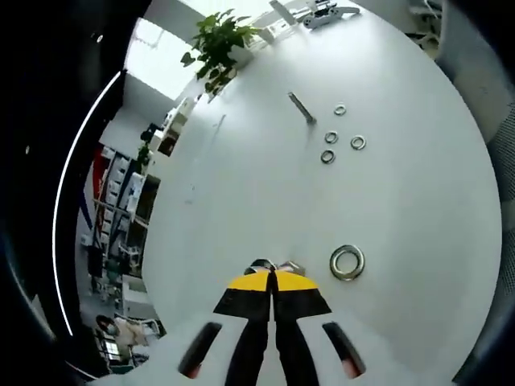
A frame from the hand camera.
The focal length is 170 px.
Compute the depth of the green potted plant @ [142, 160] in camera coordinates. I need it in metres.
2.525 metres
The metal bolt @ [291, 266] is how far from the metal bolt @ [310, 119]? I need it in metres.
0.203 metres
